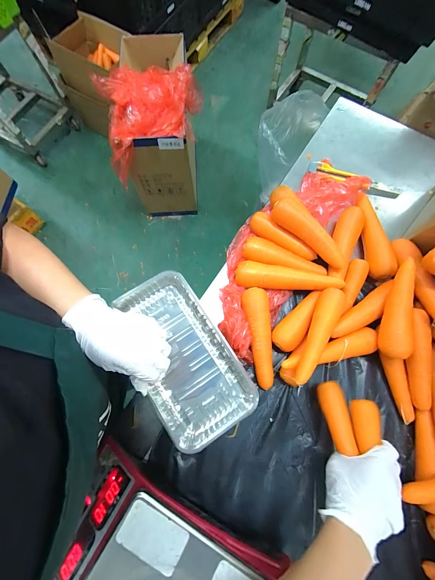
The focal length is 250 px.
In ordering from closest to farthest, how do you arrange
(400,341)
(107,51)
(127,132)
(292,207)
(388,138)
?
1. (400,341)
2. (292,207)
3. (388,138)
4. (127,132)
5. (107,51)

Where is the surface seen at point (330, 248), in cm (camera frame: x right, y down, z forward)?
(21.1, -7.8, 46.5)

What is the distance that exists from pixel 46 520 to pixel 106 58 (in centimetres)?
187.3

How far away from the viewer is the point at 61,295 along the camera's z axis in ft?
1.031

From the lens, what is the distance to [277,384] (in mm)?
456

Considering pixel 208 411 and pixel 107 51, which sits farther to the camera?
pixel 107 51

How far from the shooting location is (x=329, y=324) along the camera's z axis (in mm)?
425

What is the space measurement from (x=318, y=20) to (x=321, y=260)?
1.244 meters

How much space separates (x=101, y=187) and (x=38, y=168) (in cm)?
43.9

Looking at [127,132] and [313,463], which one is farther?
[127,132]

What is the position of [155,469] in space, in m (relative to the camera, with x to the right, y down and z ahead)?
(-0.103, 0.301, 0.416)

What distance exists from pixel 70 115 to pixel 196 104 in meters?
0.912

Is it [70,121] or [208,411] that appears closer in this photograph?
[208,411]

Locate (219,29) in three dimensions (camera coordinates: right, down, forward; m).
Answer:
(0.016, -1.844, 1.764)

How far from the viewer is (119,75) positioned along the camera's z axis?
0.989 metres

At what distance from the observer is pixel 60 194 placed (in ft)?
4.979

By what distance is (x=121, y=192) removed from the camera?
57.04 inches

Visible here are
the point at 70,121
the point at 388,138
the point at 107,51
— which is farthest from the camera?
the point at 70,121

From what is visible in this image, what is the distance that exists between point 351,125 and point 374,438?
0.678m

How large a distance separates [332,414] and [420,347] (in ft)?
0.625

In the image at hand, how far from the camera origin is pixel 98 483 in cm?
36.8

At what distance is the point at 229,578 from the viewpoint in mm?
297

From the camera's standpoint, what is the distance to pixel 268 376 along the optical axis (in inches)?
17.02
